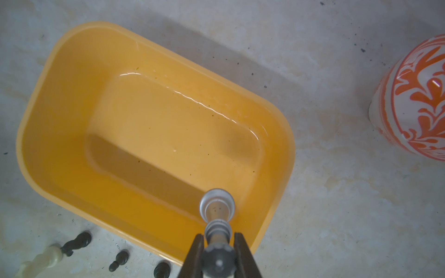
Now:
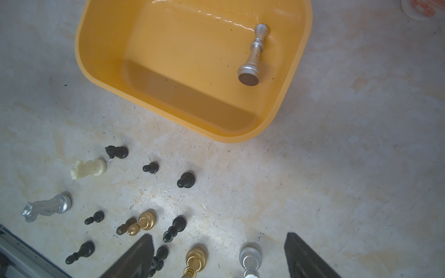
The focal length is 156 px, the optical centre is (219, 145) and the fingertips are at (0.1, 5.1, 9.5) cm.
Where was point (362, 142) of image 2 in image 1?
[330, 237]
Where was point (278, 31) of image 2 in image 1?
[259, 129]
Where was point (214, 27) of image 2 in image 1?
[194, 110]
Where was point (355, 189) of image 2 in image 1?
out of view
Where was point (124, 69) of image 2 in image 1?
[86, 146]
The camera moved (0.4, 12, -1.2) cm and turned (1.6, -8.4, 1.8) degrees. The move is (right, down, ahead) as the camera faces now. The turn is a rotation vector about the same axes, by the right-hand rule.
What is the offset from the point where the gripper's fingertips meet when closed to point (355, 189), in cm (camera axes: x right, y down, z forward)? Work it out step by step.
Match in image 1: out of view, so can't triangulate
Estimated depth ≈ 19.5 cm
Right of the camera ≈ 17.0 cm
Down from the camera ≈ 5.1 cm
From the fingertips = (right, down, depth) − fingertips = (17.0, 5.1, 19.5) − (0.1, 5.1, 9.5) = (16.9, 0.0, 10.0) cm
Between the fingers? no
